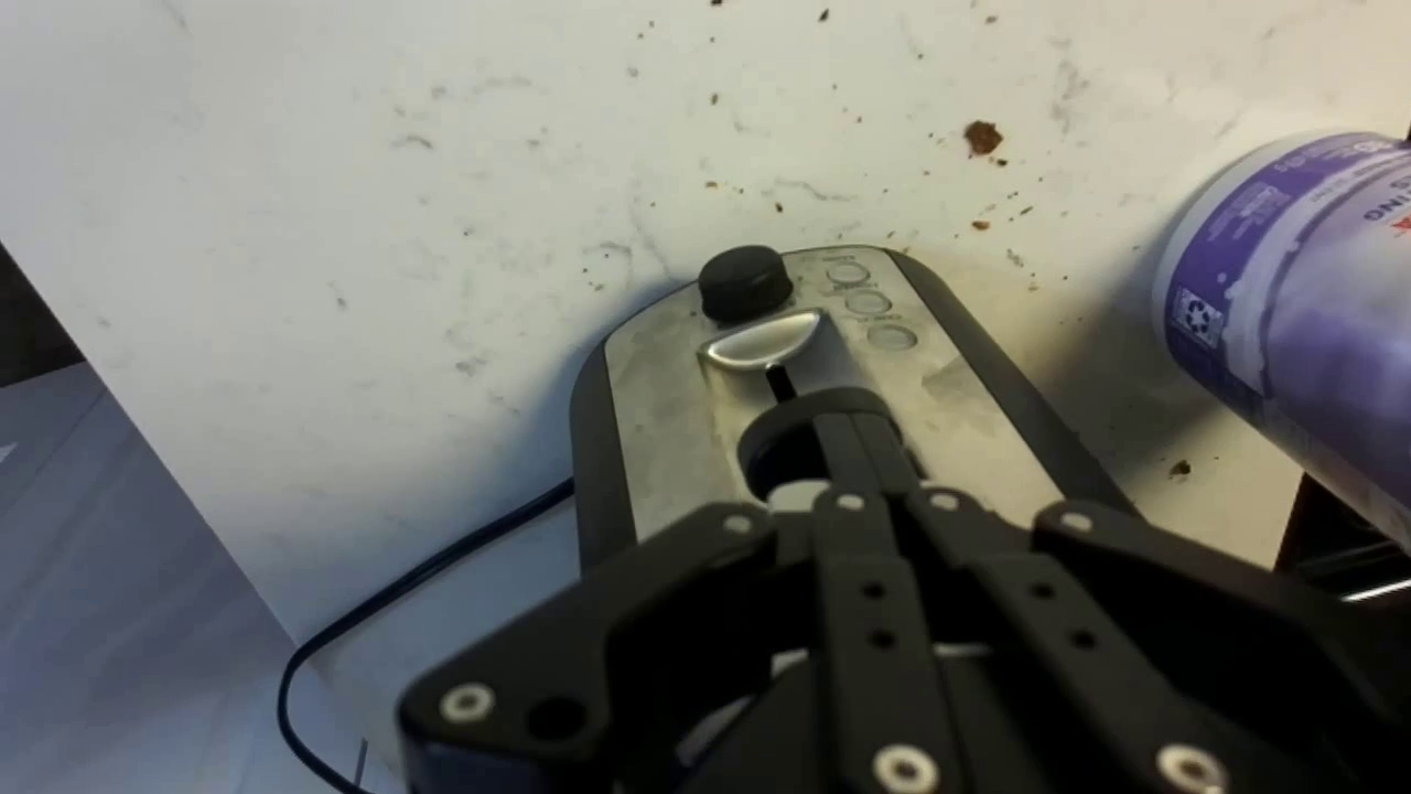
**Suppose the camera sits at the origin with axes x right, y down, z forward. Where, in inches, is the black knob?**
(0.4, -1.4, 9.5)

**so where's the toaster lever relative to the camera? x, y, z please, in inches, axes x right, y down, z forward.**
(0.5, 0.4, 7.9)

